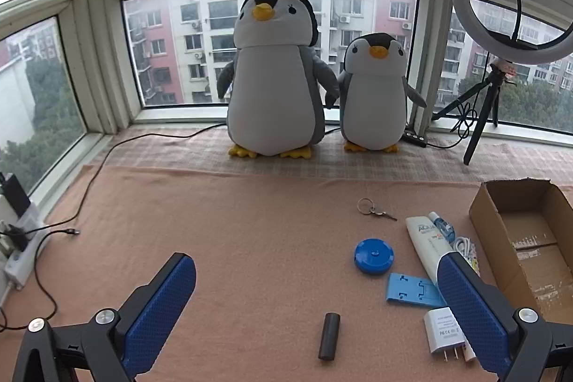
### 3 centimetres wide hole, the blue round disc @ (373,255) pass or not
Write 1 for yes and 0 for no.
0

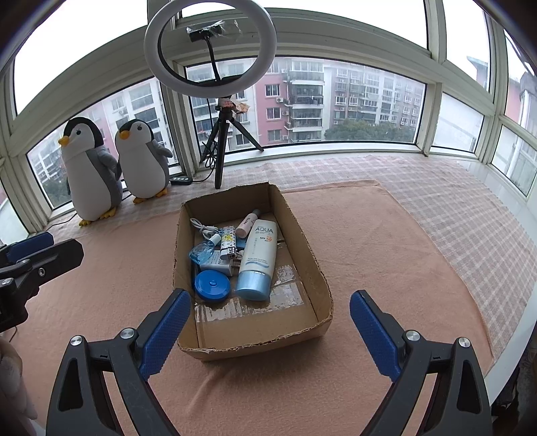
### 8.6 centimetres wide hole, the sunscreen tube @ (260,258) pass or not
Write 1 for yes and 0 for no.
1

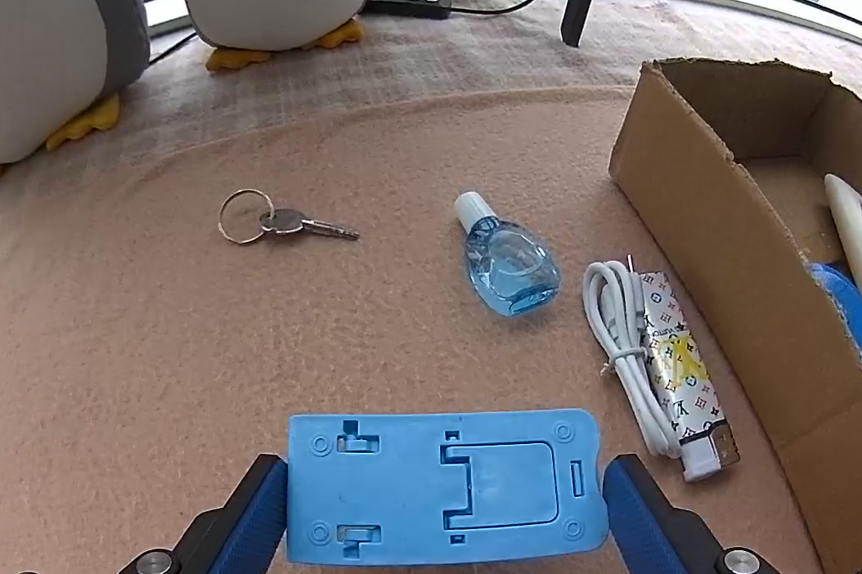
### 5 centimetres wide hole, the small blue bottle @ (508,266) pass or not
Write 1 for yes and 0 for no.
1

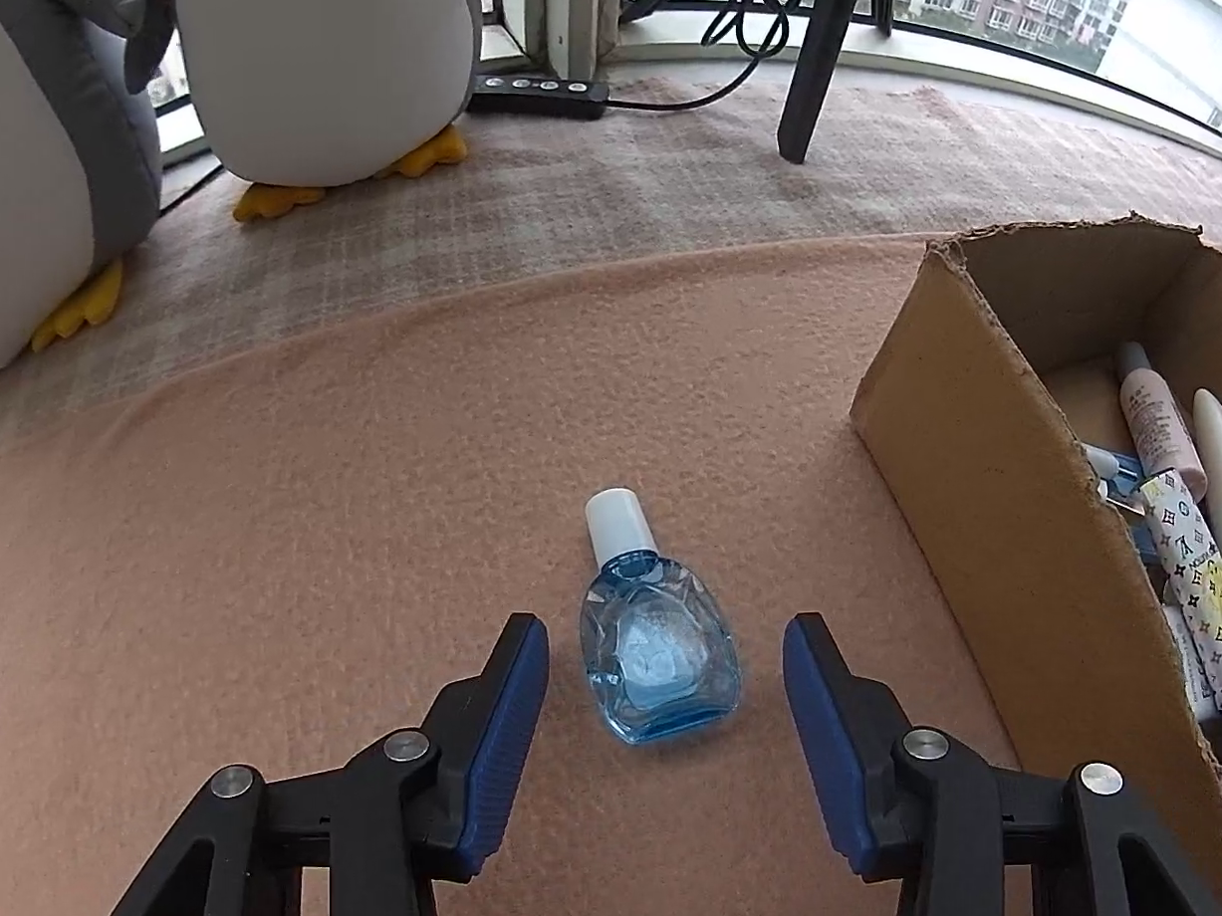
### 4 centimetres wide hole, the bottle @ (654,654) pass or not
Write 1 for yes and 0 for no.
1

